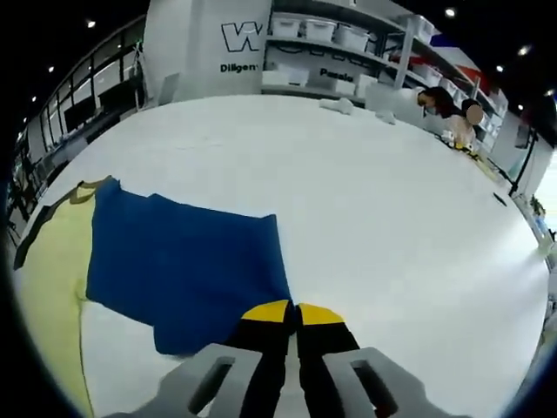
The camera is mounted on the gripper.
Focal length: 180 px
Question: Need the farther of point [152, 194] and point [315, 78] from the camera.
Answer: point [315, 78]

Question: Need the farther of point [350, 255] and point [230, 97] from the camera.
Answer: point [230, 97]

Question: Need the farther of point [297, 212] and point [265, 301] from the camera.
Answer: point [297, 212]

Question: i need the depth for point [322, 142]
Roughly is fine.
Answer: about 33cm

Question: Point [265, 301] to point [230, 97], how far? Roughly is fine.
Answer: about 85cm

